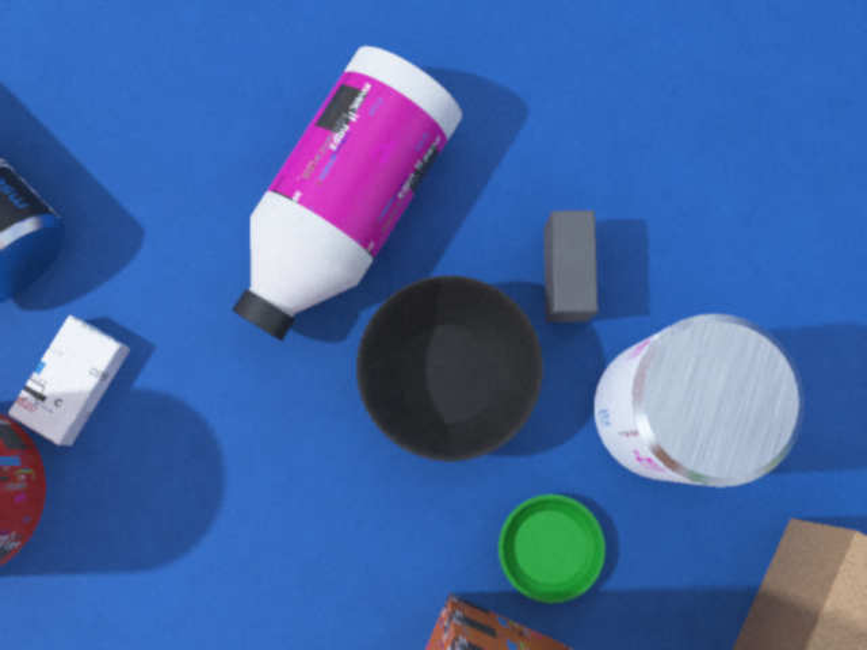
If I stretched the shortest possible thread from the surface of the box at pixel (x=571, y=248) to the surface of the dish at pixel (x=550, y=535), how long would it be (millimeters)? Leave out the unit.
91
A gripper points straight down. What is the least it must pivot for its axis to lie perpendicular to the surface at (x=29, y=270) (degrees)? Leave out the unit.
90
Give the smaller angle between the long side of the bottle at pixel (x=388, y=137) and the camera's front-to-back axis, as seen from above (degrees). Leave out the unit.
32
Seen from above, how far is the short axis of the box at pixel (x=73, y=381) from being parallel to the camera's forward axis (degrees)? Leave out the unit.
60
